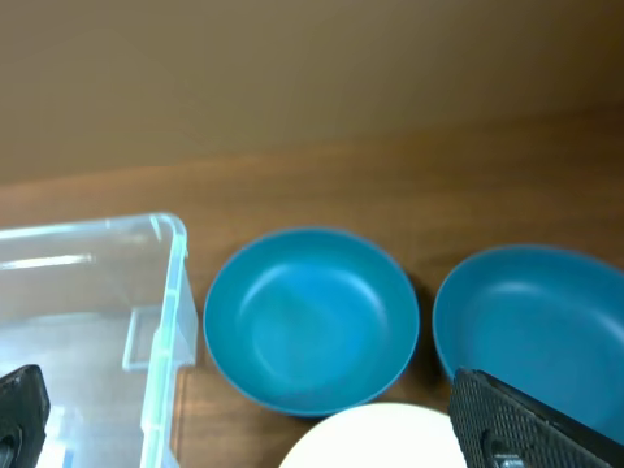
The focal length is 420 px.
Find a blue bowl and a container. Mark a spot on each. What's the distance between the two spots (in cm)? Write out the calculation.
Blue bowl: pixel (310, 326), depth ≈ 43.8 cm
Container: pixel (61, 298), depth ≈ 45.5 cm
Offset in the image plane ≈ 26.8 cm
Depth offset = 45.5 - 43.8 = 1.7 cm
Straight-line distance = sqrt(offset in the image plane^2 + depth offset^2) = sqrt(26.8^2 + 1.7^2) = 26.9 cm
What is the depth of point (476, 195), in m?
0.531
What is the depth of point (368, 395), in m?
0.355
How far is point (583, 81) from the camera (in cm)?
58.6
